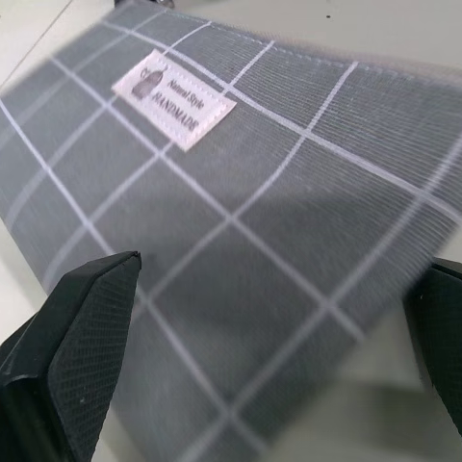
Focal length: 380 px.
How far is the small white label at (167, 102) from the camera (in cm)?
13.9
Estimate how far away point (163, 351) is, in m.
0.097
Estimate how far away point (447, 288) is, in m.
0.077
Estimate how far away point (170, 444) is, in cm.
8.8
